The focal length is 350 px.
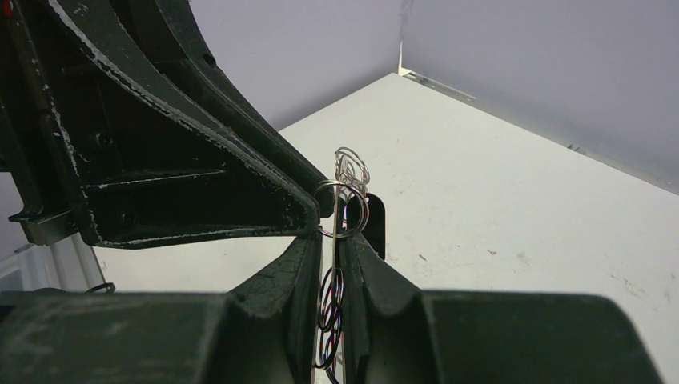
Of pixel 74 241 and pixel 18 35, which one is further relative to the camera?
pixel 74 241

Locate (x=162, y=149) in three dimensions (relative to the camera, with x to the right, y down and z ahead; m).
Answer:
(-0.059, -0.014, 0.118)

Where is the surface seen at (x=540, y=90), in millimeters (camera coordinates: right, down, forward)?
(376, -187, 635)

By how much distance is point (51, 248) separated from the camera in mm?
524

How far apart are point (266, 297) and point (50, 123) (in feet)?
0.30

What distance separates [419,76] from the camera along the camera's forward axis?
833 millimetres

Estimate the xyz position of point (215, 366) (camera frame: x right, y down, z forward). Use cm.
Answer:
(-1.1, 1.7, 3.3)

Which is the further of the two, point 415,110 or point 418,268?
point 415,110

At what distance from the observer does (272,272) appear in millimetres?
92

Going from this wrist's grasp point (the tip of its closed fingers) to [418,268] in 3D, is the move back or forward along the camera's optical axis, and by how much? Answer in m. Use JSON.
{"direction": "forward", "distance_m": 0.303}

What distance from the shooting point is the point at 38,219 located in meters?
0.12

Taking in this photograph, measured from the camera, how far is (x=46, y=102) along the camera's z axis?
0.347ft

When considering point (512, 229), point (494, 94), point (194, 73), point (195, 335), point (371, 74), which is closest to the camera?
point (195, 335)

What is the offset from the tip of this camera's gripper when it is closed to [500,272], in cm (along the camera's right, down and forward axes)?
(21.0, 8.5, 29.0)

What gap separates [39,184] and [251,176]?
7.3 centimetres

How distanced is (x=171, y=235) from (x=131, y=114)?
4.5 centimetres

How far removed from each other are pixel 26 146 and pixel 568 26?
68.5 centimetres

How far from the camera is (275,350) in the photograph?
0.168 ft

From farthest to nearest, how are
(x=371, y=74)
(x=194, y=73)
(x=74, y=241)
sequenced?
1. (x=371, y=74)
2. (x=74, y=241)
3. (x=194, y=73)

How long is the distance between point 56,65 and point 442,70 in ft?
2.59

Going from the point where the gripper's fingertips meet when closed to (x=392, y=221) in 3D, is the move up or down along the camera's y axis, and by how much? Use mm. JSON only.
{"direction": "down", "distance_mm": 26}

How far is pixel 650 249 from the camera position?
0.45 meters

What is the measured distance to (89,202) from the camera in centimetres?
11.7

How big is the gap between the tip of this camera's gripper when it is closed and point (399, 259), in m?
0.34

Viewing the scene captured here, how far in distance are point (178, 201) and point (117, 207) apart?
0.075 ft

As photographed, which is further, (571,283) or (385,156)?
(385,156)

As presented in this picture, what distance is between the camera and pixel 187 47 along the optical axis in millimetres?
138
